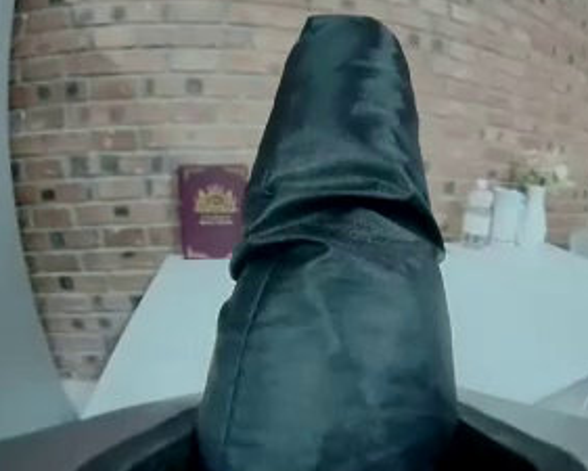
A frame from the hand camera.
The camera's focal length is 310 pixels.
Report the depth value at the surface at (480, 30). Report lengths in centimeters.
76.4

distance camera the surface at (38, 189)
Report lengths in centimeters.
68.0

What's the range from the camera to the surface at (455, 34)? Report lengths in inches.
29.8

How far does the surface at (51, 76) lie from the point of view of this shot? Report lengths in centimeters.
61.4

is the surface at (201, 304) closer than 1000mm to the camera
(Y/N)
Y

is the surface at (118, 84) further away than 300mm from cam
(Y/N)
Y

